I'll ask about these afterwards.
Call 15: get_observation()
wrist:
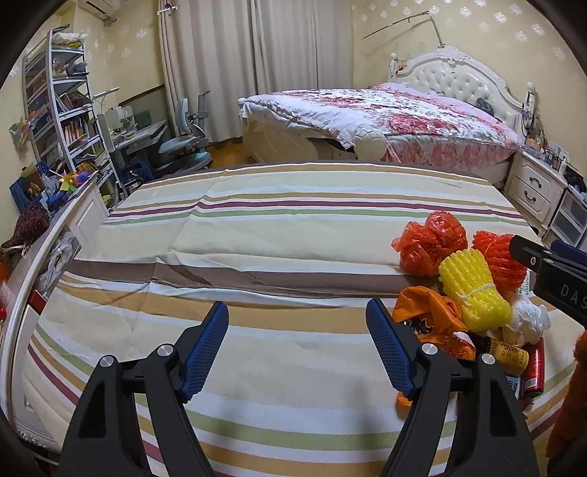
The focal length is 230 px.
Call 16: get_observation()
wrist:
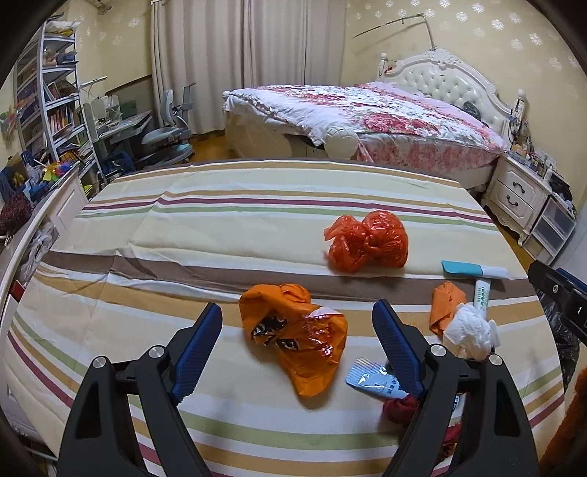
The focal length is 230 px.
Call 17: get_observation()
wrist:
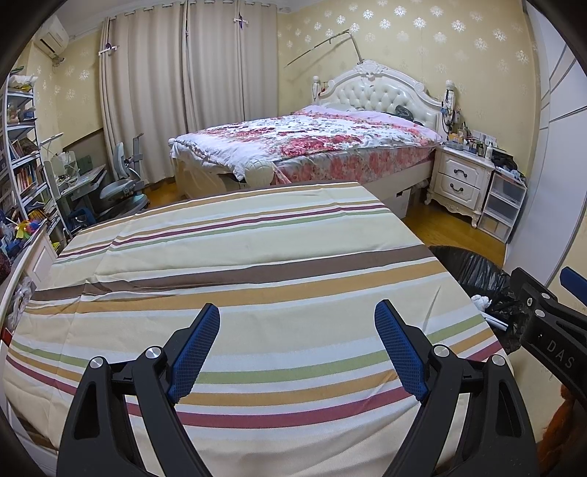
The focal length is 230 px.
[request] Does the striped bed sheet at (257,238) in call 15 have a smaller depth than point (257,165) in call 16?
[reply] Yes
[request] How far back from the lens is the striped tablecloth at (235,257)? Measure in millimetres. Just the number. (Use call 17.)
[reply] 299
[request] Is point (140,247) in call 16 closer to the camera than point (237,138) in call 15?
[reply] Yes
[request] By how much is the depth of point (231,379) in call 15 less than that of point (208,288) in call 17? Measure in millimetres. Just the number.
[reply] 118
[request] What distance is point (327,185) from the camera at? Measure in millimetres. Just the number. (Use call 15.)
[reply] 319
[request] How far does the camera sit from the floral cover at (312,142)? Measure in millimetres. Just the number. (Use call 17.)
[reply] 861
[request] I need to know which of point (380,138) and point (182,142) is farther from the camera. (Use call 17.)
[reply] point (182,142)
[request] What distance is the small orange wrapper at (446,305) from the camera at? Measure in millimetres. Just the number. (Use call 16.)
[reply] 159
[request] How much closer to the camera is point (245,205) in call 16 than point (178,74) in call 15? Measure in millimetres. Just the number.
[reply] 1432
